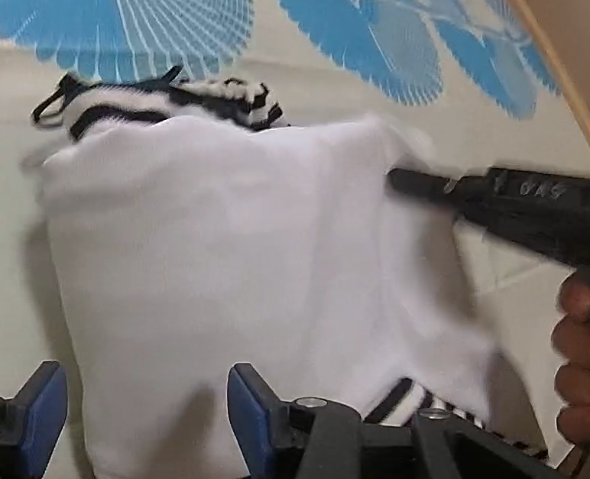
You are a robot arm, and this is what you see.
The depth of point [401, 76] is 57.8 centimeters.
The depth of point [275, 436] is 10.2 centimeters.
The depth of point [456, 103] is 64.0 centimeters.
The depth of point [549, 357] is 54.9 centimeters.
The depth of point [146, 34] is 37.4 centimeters.
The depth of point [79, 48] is 33.1 centimeters.
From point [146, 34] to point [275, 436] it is 34.2 centimeters.
